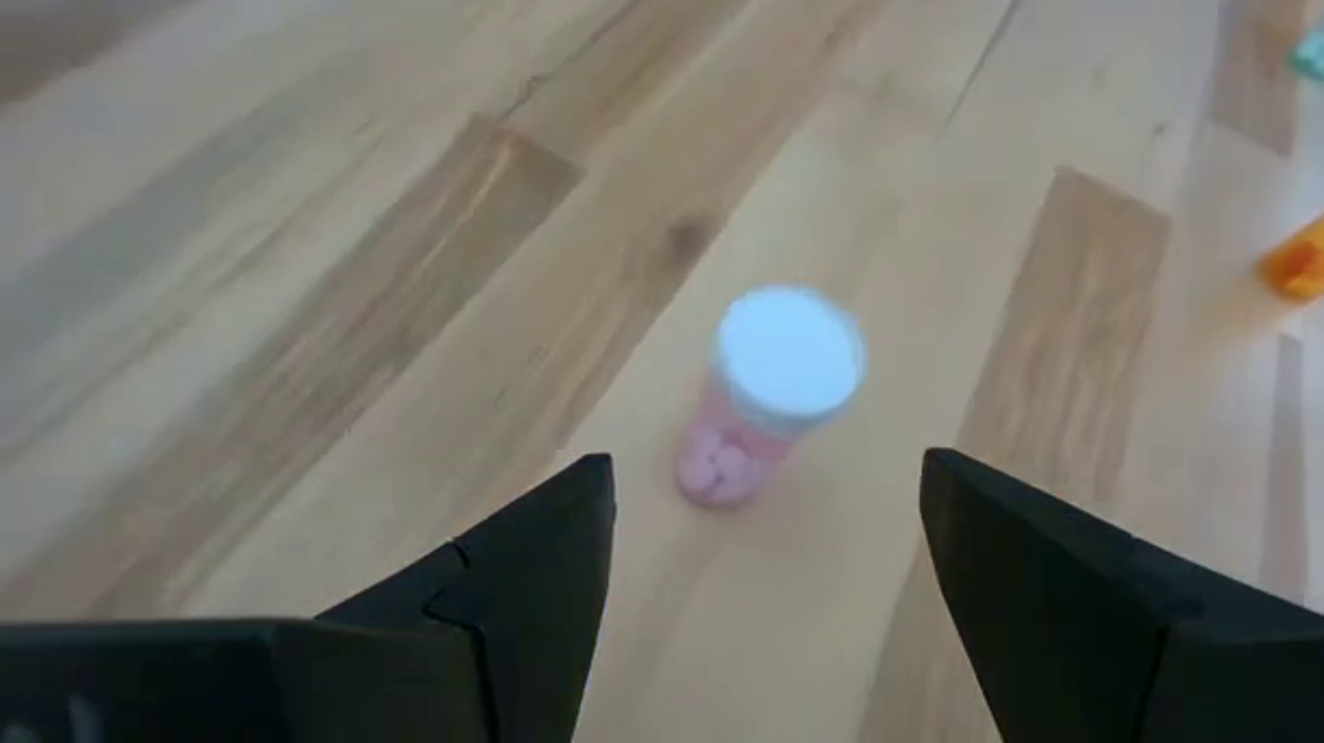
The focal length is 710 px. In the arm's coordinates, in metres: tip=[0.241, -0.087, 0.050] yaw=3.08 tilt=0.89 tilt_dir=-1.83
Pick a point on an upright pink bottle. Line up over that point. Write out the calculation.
Upright pink bottle: pixel (759, 398)
Going straight down, the gripper lands at: (685, 573)
Gap right in the picture ≈ 0.000 m
Gap up in the picture ≈ 0.016 m
Picture right, in the arm's axes = (cos(yaw), sin(yaw)) = (cos(3.08), sin(3.08)) = (-0.998, 0.062)
Picture up, in the arm's axes = (-sin(yaw), cos(yaw)) = (-0.062, -0.998)
Move = gap right * picture right + gap up * picture up = 0.000 * (-0.998, 0.062) + 0.016 * (-0.062, -0.998) = (-0.001, -0.016) m
New position = tip + move = (0.241, -0.087) + (-0.001, -0.016) = (0.240, -0.103) m
Distance to move = sqrt((-0.001)^2 + (-0.016)^2) = 0.016 m
Lined up before the move (within 0.02 m)? 0.016 < 0.02, so yes
